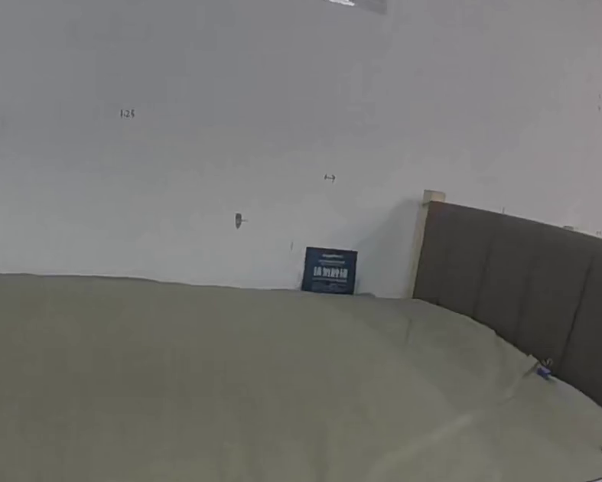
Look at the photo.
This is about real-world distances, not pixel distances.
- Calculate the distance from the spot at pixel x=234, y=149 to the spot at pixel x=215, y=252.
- 12.2 inches.
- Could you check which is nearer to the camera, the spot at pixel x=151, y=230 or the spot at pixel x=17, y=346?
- The spot at pixel x=17, y=346.
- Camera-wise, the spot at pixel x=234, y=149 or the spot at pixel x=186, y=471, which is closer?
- The spot at pixel x=186, y=471.
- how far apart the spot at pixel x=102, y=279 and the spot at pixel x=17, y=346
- 20.3 inches.
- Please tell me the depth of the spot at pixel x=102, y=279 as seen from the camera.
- 42.8 inches.
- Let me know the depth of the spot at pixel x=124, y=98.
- 44.0 inches.
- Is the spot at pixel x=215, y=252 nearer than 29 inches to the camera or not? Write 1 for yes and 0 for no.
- 0
